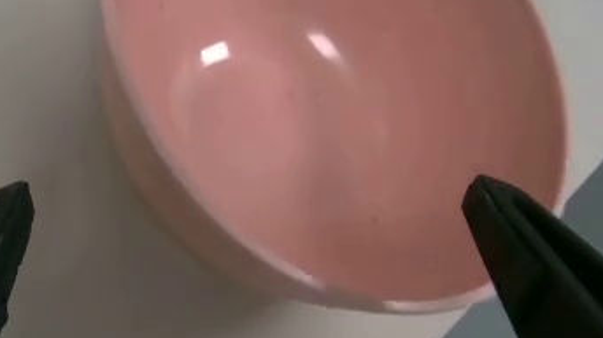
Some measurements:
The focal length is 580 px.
**Question:** Need depth of the spot at pixel (102, 319) from the camera.
**Answer:** 18.0 cm

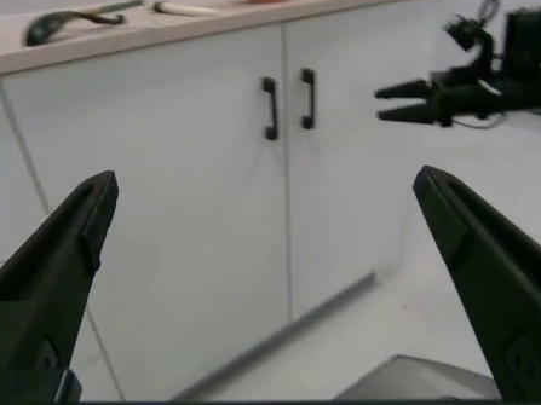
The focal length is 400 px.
**Question:** Need depth of the spot at pixel (366, 70) from the camera.
**Answer:** 76.6 cm

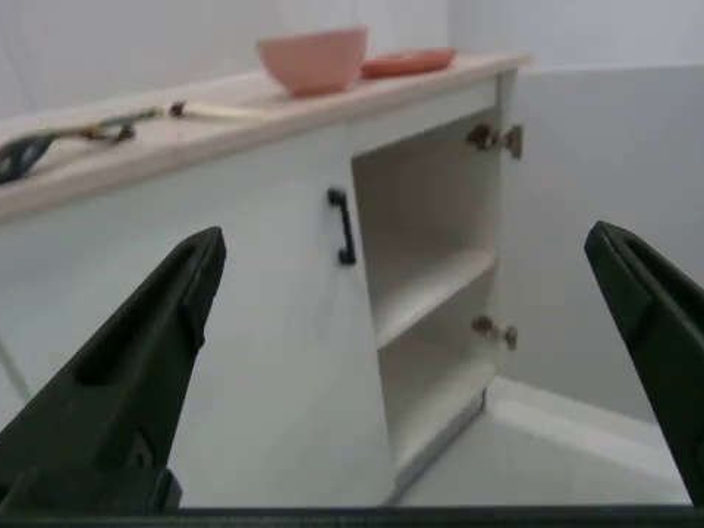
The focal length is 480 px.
**Question:** Need depth of the spot at pixel (363, 194) from the camera.
**Answer:** 116.0 cm

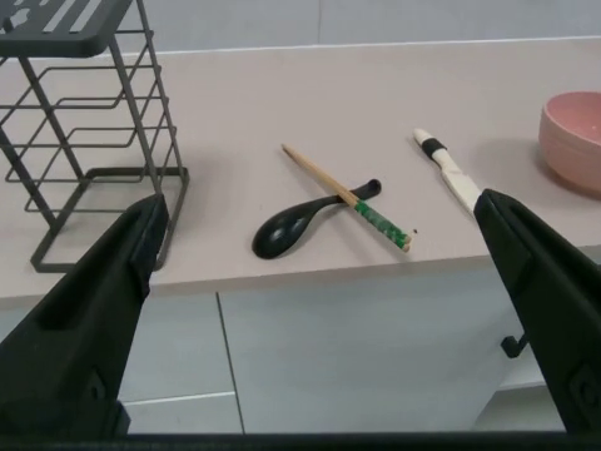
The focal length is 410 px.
**Question:** Need depth of the spot at pixel (561, 63) from the camera.
**Answer:** 77.9 cm

